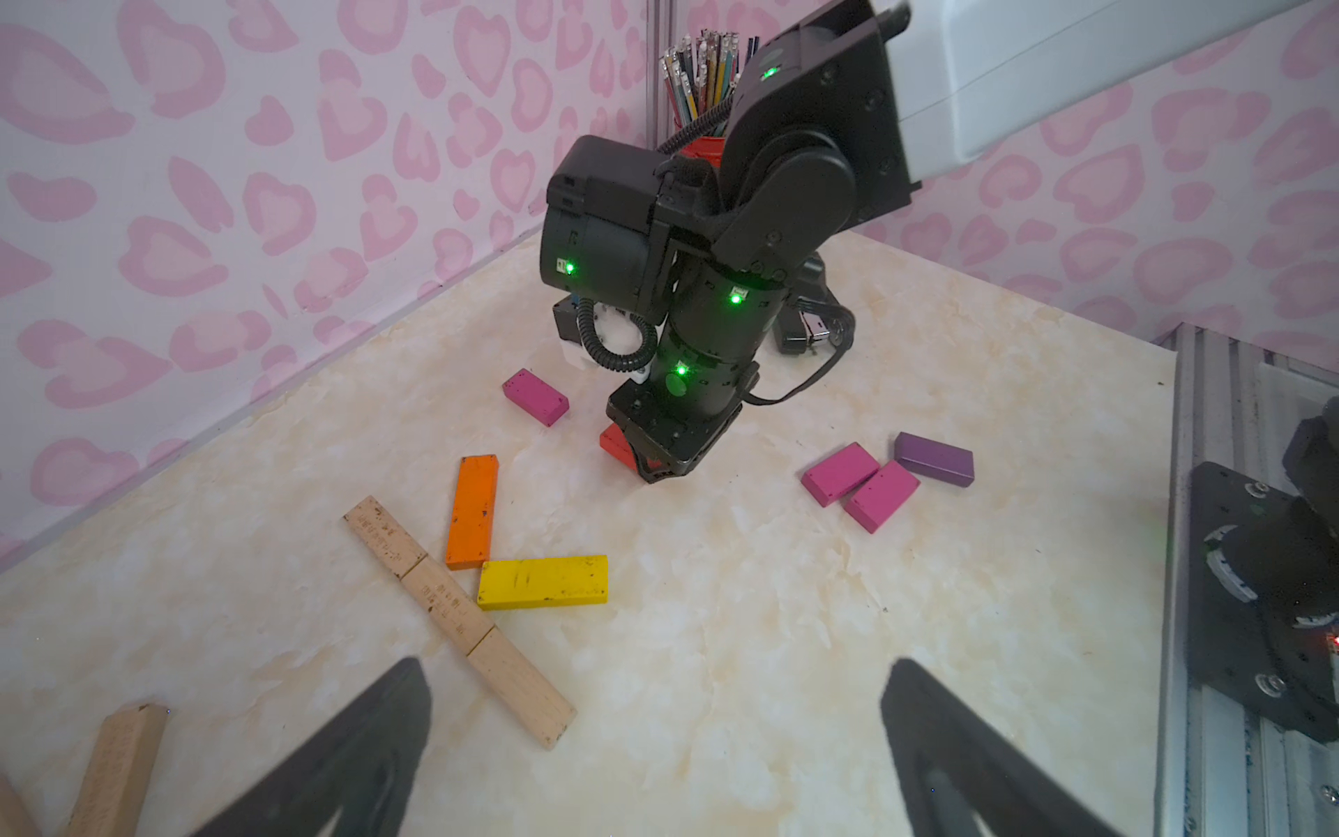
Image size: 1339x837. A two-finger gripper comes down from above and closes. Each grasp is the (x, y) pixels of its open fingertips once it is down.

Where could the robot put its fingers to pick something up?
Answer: [[812, 458], [910, 520]]

